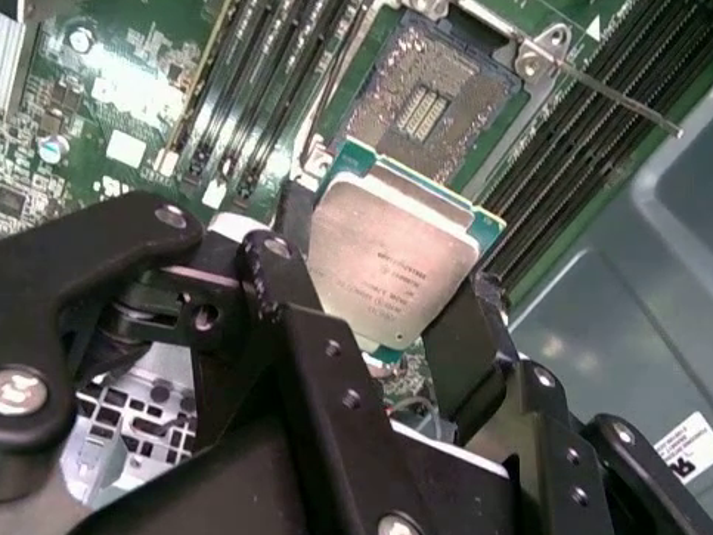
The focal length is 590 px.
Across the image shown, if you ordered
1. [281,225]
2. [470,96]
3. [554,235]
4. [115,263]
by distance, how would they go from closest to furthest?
1. [115,263]
2. [281,225]
3. [470,96]
4. [554,235]

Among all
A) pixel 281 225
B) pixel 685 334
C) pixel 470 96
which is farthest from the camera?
pixel 470 96

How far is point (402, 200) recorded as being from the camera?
0.139m

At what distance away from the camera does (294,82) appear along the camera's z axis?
216 millimetres

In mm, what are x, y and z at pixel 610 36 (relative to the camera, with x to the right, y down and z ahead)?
(91, -83, 214)

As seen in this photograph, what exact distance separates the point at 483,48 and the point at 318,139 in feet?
0.226

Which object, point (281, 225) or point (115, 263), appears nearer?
point (115, 263)

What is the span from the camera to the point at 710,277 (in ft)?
0.637

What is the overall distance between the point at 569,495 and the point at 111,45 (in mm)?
205

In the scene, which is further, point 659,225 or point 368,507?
point 659,225

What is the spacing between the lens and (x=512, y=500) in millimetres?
89

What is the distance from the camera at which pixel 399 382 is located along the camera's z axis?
0.996ft

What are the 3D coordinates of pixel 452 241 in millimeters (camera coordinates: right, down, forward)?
(23, -6, 143)

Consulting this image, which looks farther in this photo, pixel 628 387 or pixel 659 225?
pixel 659 225

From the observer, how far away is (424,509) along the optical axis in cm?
6.7

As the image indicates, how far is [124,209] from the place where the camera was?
3.93 inches

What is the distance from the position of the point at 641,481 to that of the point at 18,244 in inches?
4.27

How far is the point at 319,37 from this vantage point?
0.683 ft

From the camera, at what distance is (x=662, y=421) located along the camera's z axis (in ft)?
0.608

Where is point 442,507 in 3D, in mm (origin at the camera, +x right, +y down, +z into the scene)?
(12, 33, 79)

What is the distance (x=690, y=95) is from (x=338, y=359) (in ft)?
0.684
